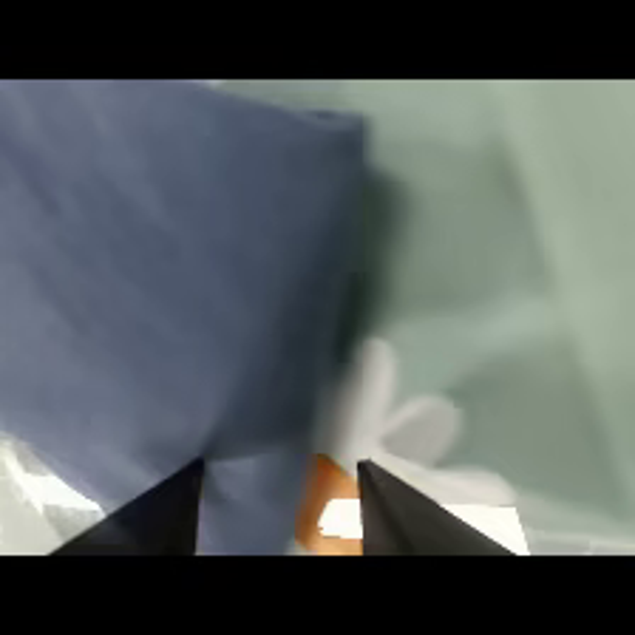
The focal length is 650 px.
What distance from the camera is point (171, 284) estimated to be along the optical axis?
7.07 inches

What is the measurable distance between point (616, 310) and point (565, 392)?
2.0 cm

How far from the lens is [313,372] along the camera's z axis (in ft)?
0.563

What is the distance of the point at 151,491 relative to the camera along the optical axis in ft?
0.540

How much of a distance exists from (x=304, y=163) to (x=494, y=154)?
0.140 feet

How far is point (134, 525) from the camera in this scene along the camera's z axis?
5.63 inches

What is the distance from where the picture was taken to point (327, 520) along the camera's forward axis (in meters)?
0.194

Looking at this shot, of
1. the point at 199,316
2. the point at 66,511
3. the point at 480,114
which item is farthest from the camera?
the point at 66,511

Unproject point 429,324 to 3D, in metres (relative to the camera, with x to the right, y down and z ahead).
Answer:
(0.034, -0.006, 0.143)

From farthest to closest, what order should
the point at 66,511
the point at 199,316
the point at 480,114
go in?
the point at 66,511 > the point at 199,316 > the point at 480,114

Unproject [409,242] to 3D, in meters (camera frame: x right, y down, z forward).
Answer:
(0.029, -0.024, 0.139)

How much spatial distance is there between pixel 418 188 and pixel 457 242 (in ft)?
0.045

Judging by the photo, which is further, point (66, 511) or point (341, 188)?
point (66, 511)

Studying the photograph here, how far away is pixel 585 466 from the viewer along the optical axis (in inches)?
5.23

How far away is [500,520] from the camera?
152 mm

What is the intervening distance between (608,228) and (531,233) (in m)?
0.013

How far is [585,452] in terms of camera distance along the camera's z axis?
0.132 m

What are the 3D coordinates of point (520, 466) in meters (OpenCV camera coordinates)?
(0.054, 0.025, 0.143)

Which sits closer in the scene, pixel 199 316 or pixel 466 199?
pixel 466 199

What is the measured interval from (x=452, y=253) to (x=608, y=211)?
0.099 feet

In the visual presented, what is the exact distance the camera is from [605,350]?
0.121 m

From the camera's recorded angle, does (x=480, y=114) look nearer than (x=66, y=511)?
Yes
